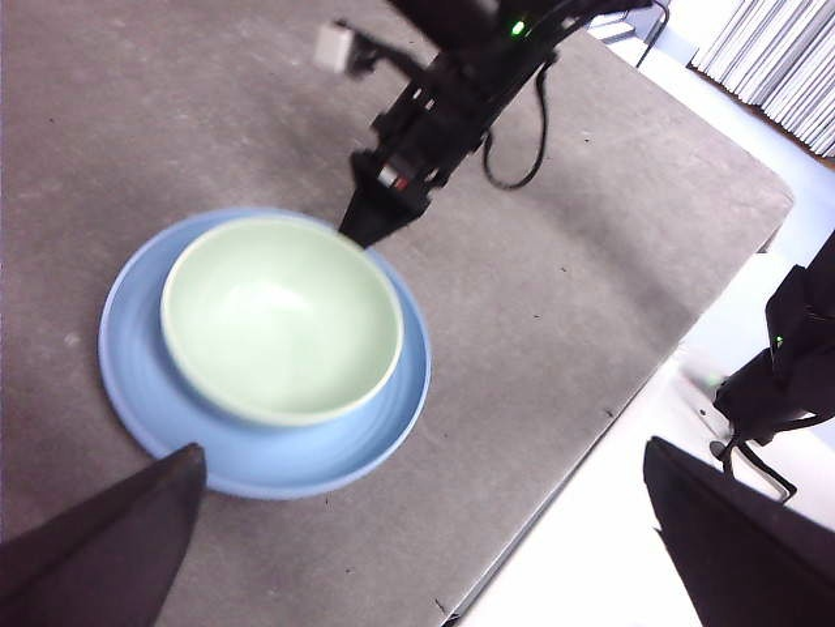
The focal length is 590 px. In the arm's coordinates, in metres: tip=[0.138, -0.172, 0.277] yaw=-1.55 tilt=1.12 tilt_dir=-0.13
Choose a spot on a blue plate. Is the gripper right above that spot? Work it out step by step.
Blue plate: pixel (256, 463)
Going straight down, the gripper lands: below the picture
Offset right in the picture ≈ -0.041 m
Offset up in the picture ≈ 0.116 m
Picture right, in the arm's axes = (cos(yaw), sin(yaw)) = (cos(-1.55), sin(-1.55)) = (0.021, -1.000)
Picture up, in the arm's axes = (-sin(yaw), cos(yaw)) = (1.000, 0.021)
Move = offset right × picture right + offset up × picture up = -0.041 × (0.021, -1.000) + 0.116 × (1.000, 0.021) = (0.115, 0.043) m
New position = tip + move = (0.138, -0.172) + (0.115, 0.043) = (0.253, -0.129) m
Length of the move = √(0.115² + 0.043²) = 0.123 m
Lined up (within 0.02 m)? 0.123 ≥ 0.02, so no
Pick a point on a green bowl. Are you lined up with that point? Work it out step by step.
Green bowl: pixel (282, 319)
Going straight down, the gripper lands: below the picture
Offset right in the picture ≈ -0.044 m
Offset up in the picture ≈ 0.216 m
Picture right, in the arm's axes = (cos(yaw), sin(yaw)) = (cos(-1.55), sin(-1.55)) = (0.021, -1.000)
Picture up, in the arm's axes = (-sin(yaw), cos(yaw)) = (1.000, 0.021)
Move = offset right × picture right + offset up × picture up = -0.044 × (0.021, -1.000) + 0.216 × (1.000, 0.021) = (0.215, 0.049) m
New position = tip + move = (0.138, -0.172) + (0.215, 0.049) = (0.353, -0.123) m
Length of the move = √(0.215² + 0.049²) = 0.221 m
Lined up (within 0.02 m)? 0.221 ≥ 0.02, so no
